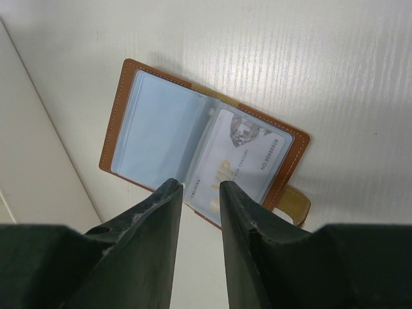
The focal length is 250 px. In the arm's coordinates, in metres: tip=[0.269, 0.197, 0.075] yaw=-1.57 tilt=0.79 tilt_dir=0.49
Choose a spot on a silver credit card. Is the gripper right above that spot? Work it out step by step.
Silver credit card: at (241, 161)
Going straight down, the gripper lands at: (232, 163)
Offset right in the picture ≈ 0.008 m
Offset up in the picture ≈ 0.003 m
Picture right, in the arm's axes = (cos(yaw), sin(yaw)) = (cos(-1.57), sin(-1.57)) = (0.001, -1.000)
Picture up, in the arm's axes = (-sin(yaw), cos(yaw)) = (1.000, 0.001)
Move = offset right × picture right + offset up × picture up = 0.008 × (0.001, -1.000) + 0.003 × (1.000, 0.001) = (0.003, -0.008) m
Goal = tip + move = (0.269, 0.197) + (0.003, -0.008) = (0.272, 0.189) m
Length of the move = √(0.003² + (-0.008)²) = 0.009 m
Lined up (within 0.02 m)? 0.009 < 0.02, so yes
